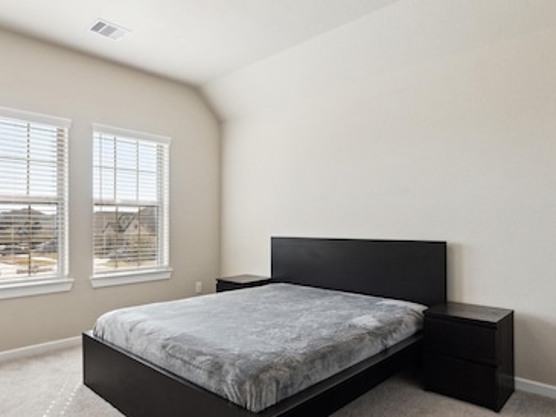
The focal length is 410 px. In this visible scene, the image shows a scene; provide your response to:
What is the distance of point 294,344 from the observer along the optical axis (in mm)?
2172

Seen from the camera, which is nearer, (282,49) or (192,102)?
(282,49)

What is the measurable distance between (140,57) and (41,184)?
156 cm

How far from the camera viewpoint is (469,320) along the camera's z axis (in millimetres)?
2857

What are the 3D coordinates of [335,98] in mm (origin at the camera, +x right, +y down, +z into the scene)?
(520, -1057, 4185)

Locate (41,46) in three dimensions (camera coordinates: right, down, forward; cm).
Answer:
(-211, -144, 344)

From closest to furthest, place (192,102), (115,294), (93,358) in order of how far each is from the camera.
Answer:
(93,358) < (115,294) < (192,102)

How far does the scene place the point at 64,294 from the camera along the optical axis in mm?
3513

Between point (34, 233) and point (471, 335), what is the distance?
11.4 feet

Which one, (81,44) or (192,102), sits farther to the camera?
(192,102)

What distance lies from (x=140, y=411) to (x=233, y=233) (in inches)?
118

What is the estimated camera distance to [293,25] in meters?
3.49

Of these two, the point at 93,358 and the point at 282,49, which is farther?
the point at 282,49

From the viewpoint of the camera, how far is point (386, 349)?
105 inches

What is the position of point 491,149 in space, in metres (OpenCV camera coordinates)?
(1.54, -0.42, 3.37)

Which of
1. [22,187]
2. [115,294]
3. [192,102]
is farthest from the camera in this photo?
[192,102]

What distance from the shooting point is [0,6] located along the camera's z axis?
2.88 m

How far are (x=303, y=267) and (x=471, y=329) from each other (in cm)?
169

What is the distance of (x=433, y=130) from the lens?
3.62m

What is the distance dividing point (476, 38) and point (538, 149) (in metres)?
0.93

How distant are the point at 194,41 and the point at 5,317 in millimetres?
2920

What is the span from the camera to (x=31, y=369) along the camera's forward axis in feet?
9.63

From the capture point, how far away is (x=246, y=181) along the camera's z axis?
194 inches
